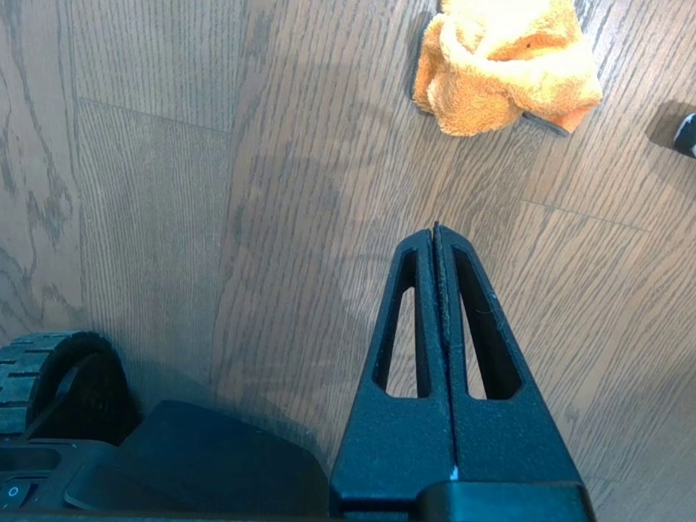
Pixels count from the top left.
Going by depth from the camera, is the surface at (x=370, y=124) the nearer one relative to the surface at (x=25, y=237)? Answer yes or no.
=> Yes
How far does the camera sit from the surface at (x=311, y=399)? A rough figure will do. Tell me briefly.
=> 53 centimetres from the camera.
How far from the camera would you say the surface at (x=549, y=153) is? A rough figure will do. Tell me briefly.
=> Looks like 39 centimetres.
